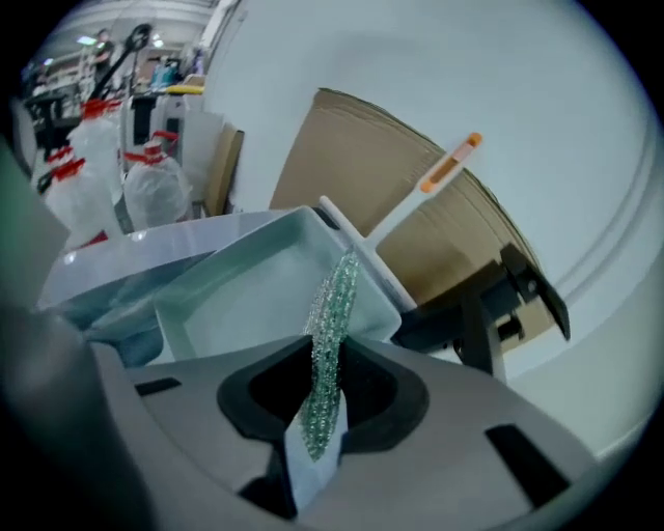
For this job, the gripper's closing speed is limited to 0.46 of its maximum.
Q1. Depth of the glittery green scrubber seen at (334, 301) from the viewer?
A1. 97 mm

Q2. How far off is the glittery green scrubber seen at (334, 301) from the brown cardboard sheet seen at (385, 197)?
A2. 214 mm

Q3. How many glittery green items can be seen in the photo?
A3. Just one

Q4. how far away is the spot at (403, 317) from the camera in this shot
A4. 196 mm

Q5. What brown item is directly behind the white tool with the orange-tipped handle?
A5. A piece of cardboard

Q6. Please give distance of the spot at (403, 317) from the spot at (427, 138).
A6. 269 mm

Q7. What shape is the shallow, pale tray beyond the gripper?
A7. Rectangular

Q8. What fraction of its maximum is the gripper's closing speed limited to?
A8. 0.46 of maximum

